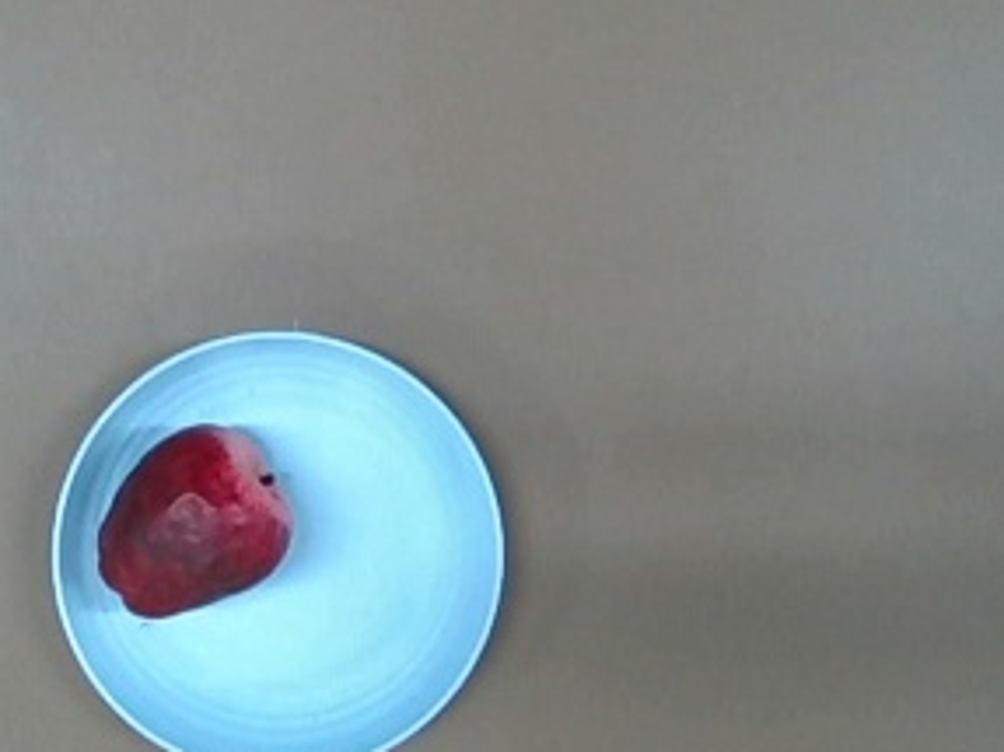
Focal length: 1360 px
In a smallest-to-largest lineup, would putting the dark red apple after the blue plate seen at (313, 673) be a mistake?
yes
When grasped by the same hand, would the dark red apple stick out less far from the fingers than the blue plate seen at (313, 673)?
yes
Would the dark red apple have to move rightward in the picture to reach its centre?
yes
